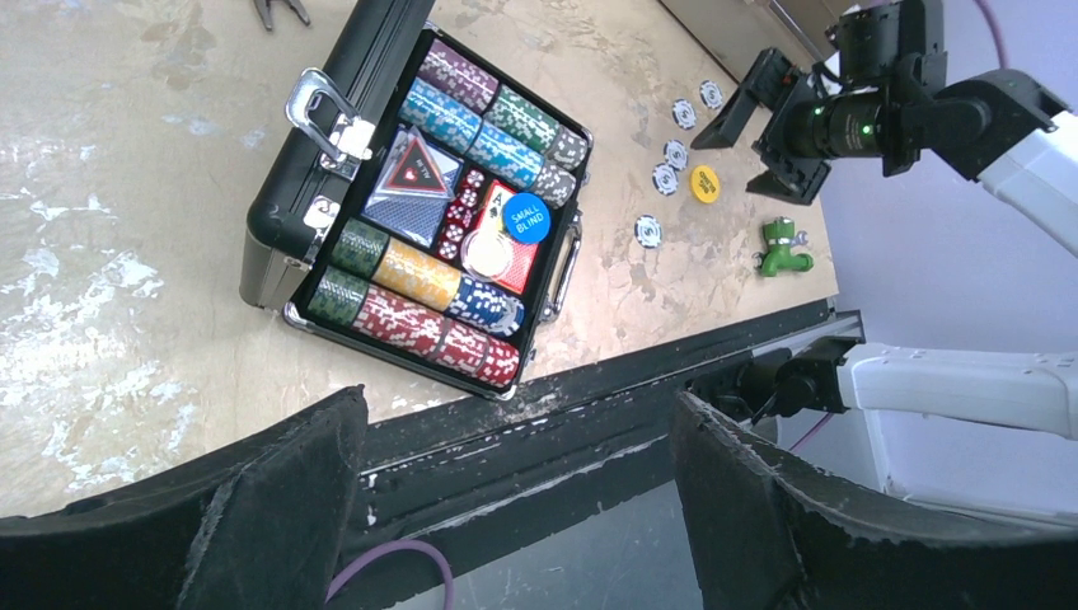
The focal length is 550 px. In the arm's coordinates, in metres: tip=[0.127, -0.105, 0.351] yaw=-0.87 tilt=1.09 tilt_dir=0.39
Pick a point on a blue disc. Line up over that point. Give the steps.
Blue disc: pixel (525, 215)
Spot straight below the gripper: (316, 397)
Gap right in the picture ≈ 0.170 m
Gap up in the picture ≈ 0.174 m
Picture right, in the arm's axes = (cos(yaw), sin(yaw)) = (cos(-0.87), sin(-0.87)) = (0.645, -0.764)
Picture up, in the arm's axes = (-sin(yaw), cos(yaw)) = (0.764, 0.645)
Move = gap right × picture right + gap up × picture up = 0.170 × (0.645, -0.764) + 0.174 × (0.764, 0.645) = (0.243, -0.018) m
New position = tip + move = (0.127, -0.105) + (0.243, -0.018) = (0.370, -0.123) m
Length of the move = √(0.243² + (-0.018)²) = 0.244 m
Lined up already (within 0.02 m)? 0.244 ≥ 0.02, so no
